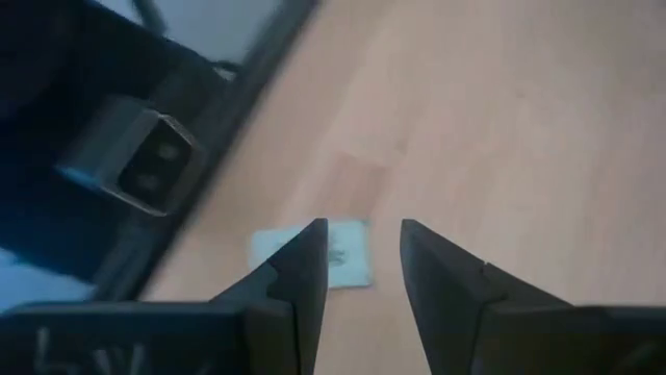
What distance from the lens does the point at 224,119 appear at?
21.2cm

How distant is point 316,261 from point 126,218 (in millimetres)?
155

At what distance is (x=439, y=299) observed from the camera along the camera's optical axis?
78 mm

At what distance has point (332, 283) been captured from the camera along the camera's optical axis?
167 millimetres

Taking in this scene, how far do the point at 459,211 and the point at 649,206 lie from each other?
9.0cm

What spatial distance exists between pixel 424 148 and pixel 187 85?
0.445ft

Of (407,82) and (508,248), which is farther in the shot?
(407,82)

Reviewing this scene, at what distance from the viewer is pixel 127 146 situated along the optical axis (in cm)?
15.0

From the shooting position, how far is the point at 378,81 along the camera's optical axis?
0.214 meters

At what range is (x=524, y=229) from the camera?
0.548 ft

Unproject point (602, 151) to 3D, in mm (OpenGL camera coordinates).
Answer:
(144, 18, -178)

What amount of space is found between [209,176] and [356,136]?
0.294ft

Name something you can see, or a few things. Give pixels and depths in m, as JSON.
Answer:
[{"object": "sachet", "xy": [351, 254], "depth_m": 0.171}]

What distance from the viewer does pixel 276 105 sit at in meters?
0.218

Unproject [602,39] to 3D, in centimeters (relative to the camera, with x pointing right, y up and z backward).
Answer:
(16.6, 9.0, -20.5)

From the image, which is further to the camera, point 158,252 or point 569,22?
point 569,22

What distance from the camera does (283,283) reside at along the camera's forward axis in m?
0.066

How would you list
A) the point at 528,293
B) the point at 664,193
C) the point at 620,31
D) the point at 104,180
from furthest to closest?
the point at 620,31 > the point at 664,193 > the point at 104,180 > the point at 528,293
